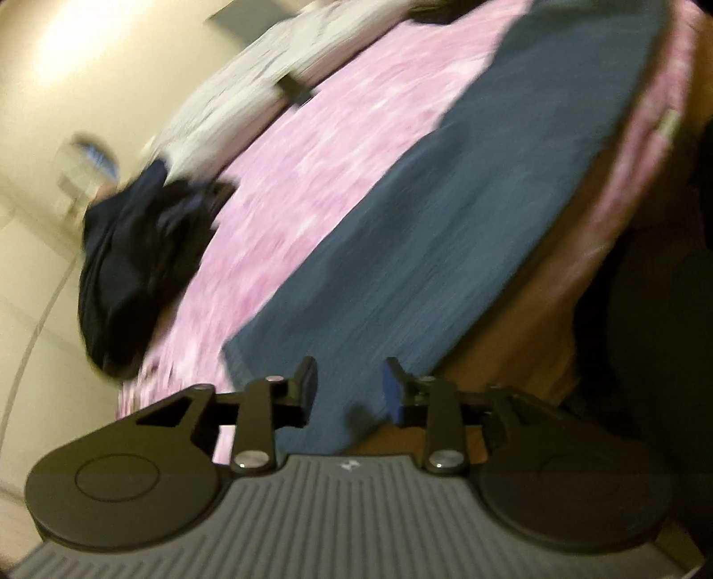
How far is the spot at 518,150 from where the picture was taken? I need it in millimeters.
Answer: 211
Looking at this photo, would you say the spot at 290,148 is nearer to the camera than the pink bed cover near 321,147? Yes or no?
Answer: No.
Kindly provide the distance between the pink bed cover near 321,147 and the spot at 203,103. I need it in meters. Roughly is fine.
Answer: 0.91
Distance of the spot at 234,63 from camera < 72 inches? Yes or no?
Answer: Yes.
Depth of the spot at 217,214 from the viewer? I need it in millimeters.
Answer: 656
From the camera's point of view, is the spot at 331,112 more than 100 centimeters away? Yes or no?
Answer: No.
